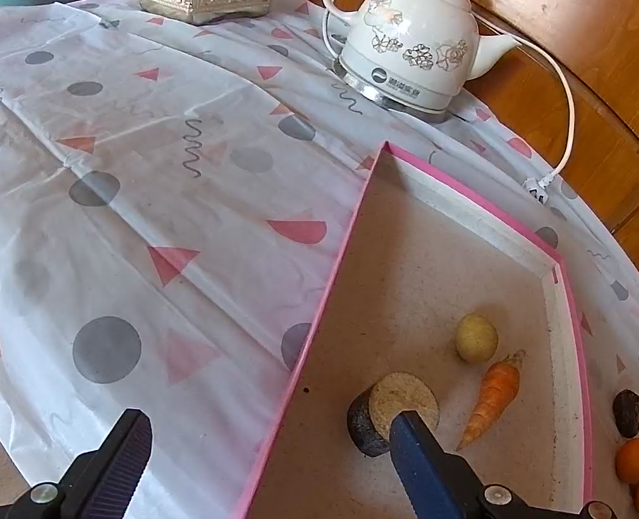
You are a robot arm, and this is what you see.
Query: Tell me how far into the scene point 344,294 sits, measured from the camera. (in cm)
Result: Around 21 centimetres.
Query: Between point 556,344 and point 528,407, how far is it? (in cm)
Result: My estimate is 7 centimetres.
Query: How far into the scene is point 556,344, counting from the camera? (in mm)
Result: About 250 millimetres from the camera.
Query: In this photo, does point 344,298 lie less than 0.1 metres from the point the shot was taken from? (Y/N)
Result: N
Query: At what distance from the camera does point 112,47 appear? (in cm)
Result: About 32 centimetres.
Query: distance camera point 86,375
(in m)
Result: Around 0.13 metres.
